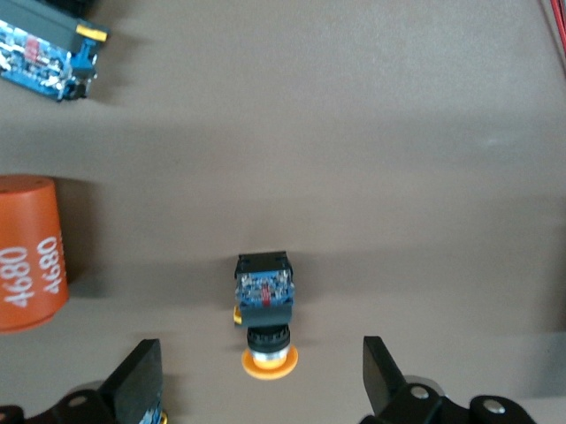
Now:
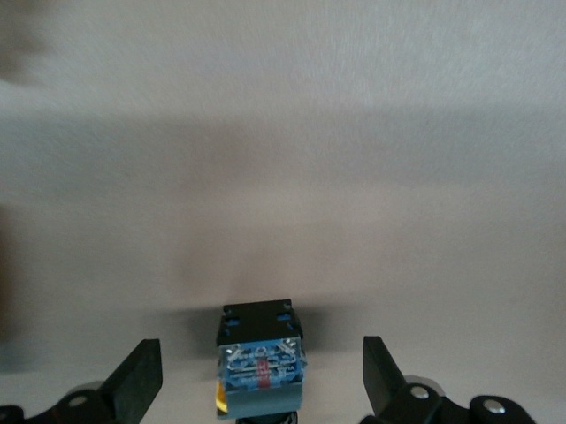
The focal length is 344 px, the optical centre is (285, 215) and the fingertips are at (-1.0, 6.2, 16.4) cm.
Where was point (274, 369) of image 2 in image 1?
[272, 292]
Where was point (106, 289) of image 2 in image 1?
[159, 241]
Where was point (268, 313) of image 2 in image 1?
[270, 258]
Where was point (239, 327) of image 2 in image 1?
[249, 265]
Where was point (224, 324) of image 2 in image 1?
[239, 264]
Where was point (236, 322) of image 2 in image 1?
[247, 263]
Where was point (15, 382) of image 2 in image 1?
[98, 303]
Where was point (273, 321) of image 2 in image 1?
[273, 262]
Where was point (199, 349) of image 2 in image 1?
[222, 286]
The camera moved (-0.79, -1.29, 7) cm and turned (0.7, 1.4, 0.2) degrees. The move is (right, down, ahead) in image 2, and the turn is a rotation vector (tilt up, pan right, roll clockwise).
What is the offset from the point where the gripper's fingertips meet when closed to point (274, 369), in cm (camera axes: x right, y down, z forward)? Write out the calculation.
Match in image 1: (272, 292)
Lens distortion: small
Corrected for the turn = (272, 292) rotated by (-0.7, -1.4, -0.2) degrees = (264, 297)
Shift in y = 297 - 369 = -72 px
Pixels from centre = 297 - 215 = 82 px
Depth = (focal length * move down - pixels from centre * move ahead) / shift = (344 * (-1.29) - 82 * 7) / (-72) = (-443.76 - 574) / (-72) = -1017.76 / (-72) = 14.1 cm
Right of the camera = (x - centre x) * depth / focal length = (274 - 285) * 14.1 / 344 = -0.5 cm
Down from the camera = (y - centre y) * depth / focal length = (369 - 215) * 14.1 / 344 = 6.3 cm
Offset = (right, down, depth) - fingertips = (-0.5, 6.3, 14.1) - (-1.0, 6.2, 16.4) = (0.5, 0.1, -2.3) cm
Between the fingers? yes
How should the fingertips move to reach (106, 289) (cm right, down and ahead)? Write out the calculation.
Match in image 1: (159, 241)
Lens distortion: small
Corrected for the turn = (159, 241) rotated by (-0.7, -1.4, -0.2) degrees = (149, 246)
Shift in x = 149 - 106 = 43 px
Pixels from centre = 149 - 285 = -136 px
Depth = (focal length * move right - pixels from centre * move ahead) / shift = (344 * (-0.79) - (-136) * 7) / 43 = (-271.76 - (-952)) / 43 = 680.24 / 43 = 15.8 cm
Right of the camera = (x - centre x) * depth / focal length = (106 - 285) * 15.8 / 344 = -8.2 cm
Down from the camera = (y - centre y) * depth / focal length = (289 - 215) * 15.8 / 344 = 3.4 cm
Offset = (right, down, depth) - fingertips = (-8.2, 3.4, 15.8) - (-1.0, 6.2, 16.4) = (-7.2, -2.8, -0.6) cm
Between the fingers? no
